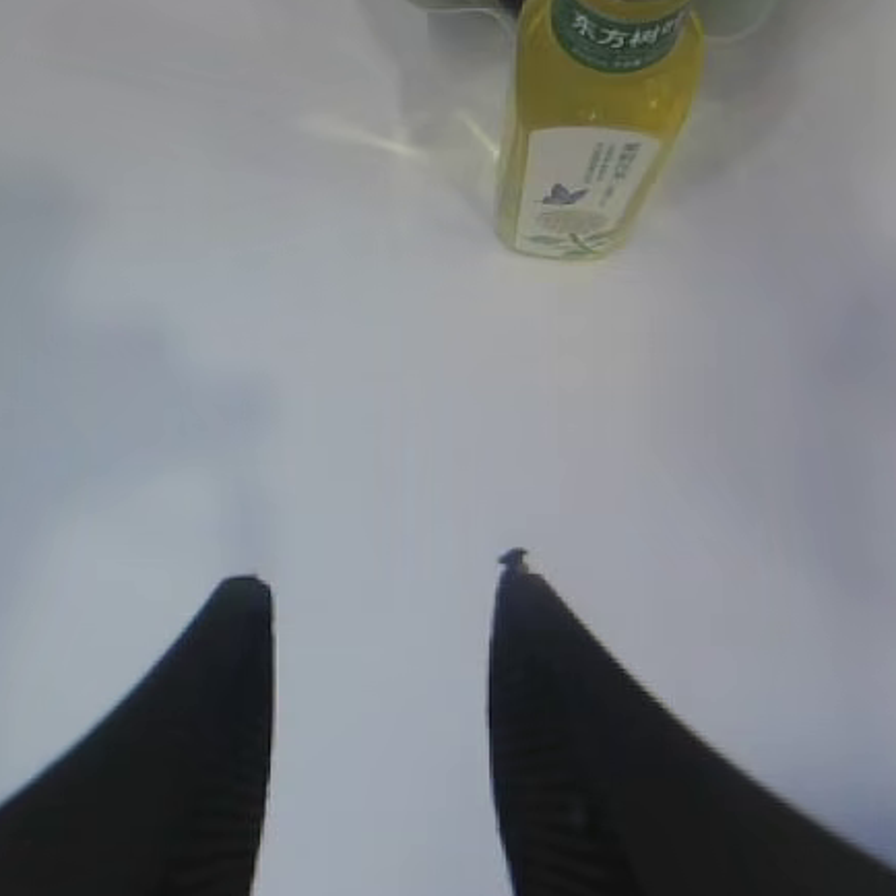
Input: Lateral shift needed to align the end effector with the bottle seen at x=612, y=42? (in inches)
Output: Right by 2.8 inches
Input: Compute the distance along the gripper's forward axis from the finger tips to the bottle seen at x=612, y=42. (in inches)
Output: Around 8.8 inches
